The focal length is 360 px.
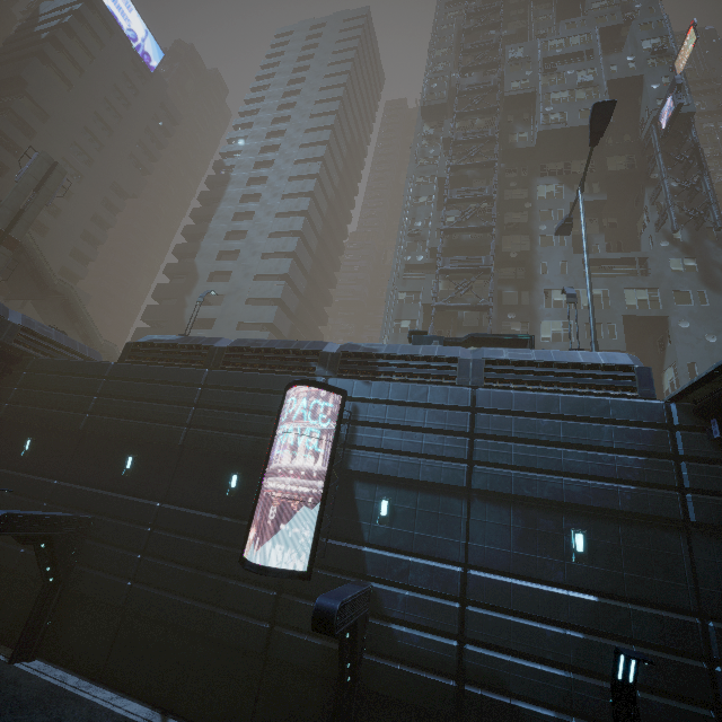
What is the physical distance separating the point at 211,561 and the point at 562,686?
1146 cm

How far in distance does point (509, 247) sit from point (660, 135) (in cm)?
1437

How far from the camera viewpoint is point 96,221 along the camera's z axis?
49.9 meters

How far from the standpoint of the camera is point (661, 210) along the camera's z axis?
3047 centimetres

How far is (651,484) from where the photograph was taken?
35.8ft

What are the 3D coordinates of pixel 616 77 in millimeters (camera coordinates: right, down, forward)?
(24021, -26673, 33938)

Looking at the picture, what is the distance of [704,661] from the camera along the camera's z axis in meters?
9.21

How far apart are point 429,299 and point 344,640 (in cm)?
2523

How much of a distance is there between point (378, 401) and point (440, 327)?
65.5 ft

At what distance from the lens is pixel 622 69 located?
34.2 meters

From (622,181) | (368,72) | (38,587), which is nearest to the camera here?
(38,587)

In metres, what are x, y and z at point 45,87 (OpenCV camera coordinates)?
(-37.53, -32.56, 42.97)

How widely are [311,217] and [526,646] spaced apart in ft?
139

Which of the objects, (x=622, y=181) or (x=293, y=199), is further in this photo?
(x=293, y=199)

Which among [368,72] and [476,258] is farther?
[368,72]

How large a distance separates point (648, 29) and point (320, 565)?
55.0 meters

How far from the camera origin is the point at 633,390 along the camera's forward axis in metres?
12.5

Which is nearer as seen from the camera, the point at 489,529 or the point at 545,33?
the point at 489,529

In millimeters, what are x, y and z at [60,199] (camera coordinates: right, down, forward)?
(-37529, -20208, 45062)

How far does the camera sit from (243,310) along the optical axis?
3738 cm

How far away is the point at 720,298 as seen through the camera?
26.2 m

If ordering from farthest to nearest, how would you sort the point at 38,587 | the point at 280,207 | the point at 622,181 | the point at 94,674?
the point at 280,207, the point at 622,181, the point at 38,587, the point at 94,674

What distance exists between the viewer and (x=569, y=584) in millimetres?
10523
